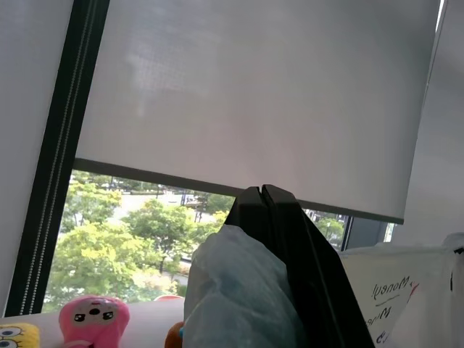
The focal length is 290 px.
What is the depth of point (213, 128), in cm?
65.6
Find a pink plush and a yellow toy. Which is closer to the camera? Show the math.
Pink plush: pixel (93, 320), depth ≈ 38.0 cm
Yellow toy: pixel (15, 336), depth ≈ 32.1 cm
Depths: 32.1 < 38.0
Closer: yellow toy
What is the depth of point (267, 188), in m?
0.094
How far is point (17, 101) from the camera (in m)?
0.446
